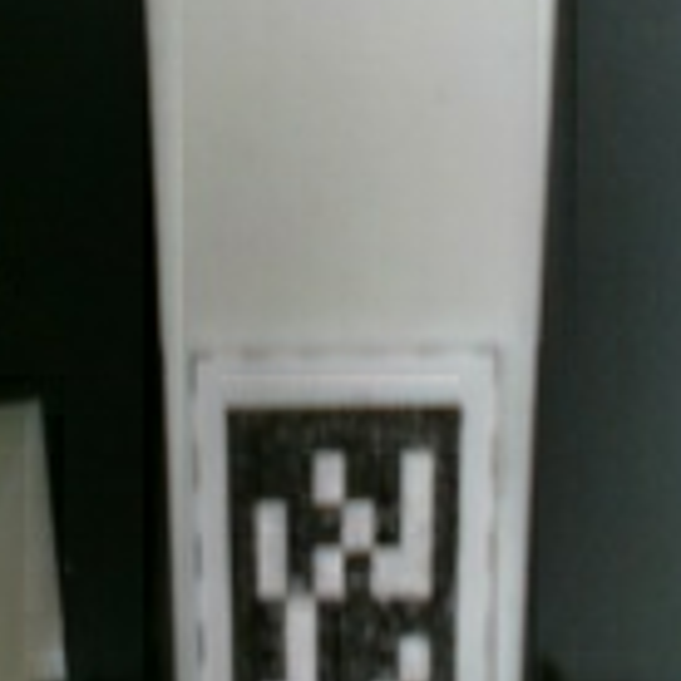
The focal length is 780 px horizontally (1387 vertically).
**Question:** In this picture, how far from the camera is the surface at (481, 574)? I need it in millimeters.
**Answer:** 63 mm

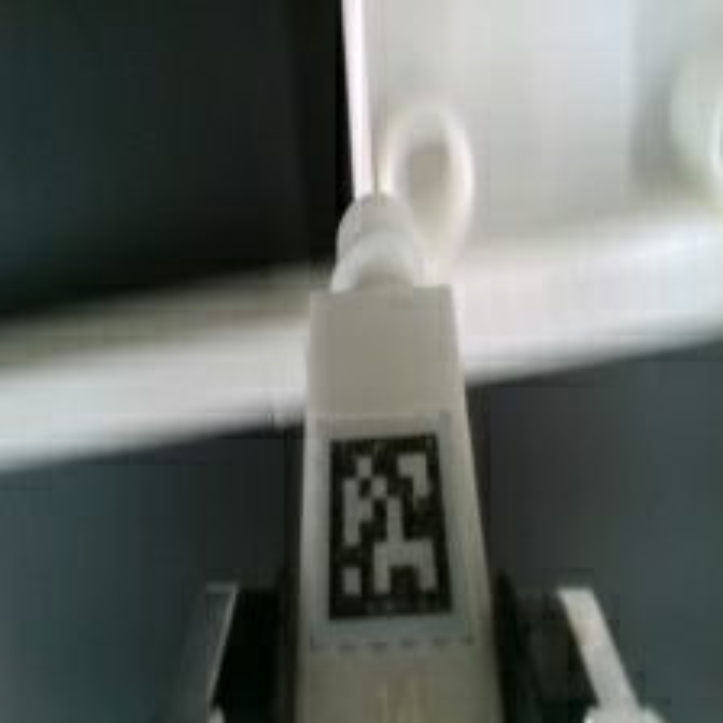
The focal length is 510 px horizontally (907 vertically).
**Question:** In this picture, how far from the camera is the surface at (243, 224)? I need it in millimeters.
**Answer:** 208 mm

